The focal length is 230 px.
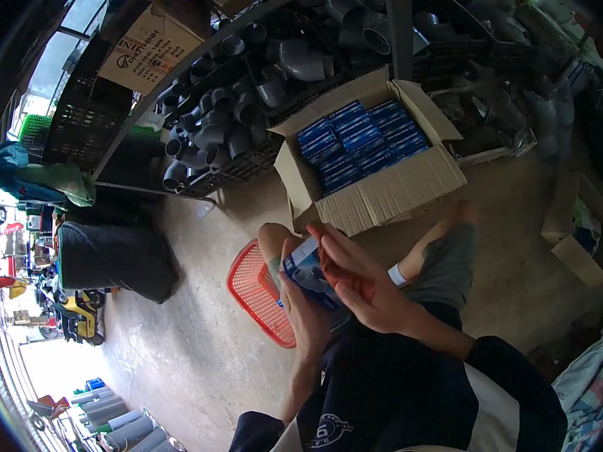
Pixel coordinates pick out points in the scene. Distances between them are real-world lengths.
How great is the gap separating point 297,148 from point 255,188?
26.55 inches

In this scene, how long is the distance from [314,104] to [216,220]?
39.48 inches

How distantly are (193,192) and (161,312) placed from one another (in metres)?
1.142

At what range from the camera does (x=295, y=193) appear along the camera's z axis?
24.28 inches

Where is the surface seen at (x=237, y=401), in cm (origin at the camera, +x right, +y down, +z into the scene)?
(-45.7, 121.1, 122.2)

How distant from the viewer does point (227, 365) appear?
1272mm

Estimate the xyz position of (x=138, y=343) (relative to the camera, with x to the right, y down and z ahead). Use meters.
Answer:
(-1.716, 1.213, 1.733)

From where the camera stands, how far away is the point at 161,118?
1.986 feet

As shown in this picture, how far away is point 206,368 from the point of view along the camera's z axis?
4.452ft

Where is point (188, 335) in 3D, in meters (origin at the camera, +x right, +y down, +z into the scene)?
(-0.865, 0.821, 1.454)

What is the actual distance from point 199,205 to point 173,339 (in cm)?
112.5

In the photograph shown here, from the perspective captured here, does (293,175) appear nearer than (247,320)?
Yes

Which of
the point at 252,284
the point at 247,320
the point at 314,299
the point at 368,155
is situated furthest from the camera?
the point at 247,320

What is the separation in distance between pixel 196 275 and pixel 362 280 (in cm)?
141.4

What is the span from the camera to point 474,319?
2.394 feet

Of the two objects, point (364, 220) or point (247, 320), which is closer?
point (364, 220)

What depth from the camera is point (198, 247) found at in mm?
1425

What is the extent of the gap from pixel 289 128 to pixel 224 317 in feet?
3.828

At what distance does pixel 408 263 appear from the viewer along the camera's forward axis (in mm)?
698

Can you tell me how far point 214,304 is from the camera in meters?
1.340

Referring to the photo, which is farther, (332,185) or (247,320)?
(247,320)

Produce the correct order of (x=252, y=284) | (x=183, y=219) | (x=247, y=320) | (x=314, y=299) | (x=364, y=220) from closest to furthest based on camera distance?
(x=314, y=299)
(x=364, y=220)
(x=252, y=284)
(x=247, y=320)
(x=183, y=219)

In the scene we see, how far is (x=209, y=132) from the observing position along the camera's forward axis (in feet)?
2.838
